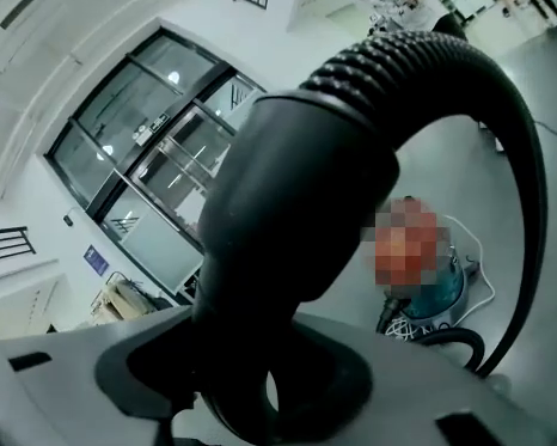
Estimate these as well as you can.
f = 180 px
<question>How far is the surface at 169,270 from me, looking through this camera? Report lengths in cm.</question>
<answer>247 cm</answer>
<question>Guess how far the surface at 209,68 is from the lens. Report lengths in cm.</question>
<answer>246 cm</answer>
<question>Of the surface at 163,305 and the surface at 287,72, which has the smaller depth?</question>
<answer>the surface at 163,305</answer>
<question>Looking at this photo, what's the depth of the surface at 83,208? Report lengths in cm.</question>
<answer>189 cm</answer>
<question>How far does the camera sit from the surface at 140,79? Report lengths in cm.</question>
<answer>212 cm</answer>
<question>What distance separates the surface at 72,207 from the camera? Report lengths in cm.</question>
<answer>167 cm</answer>
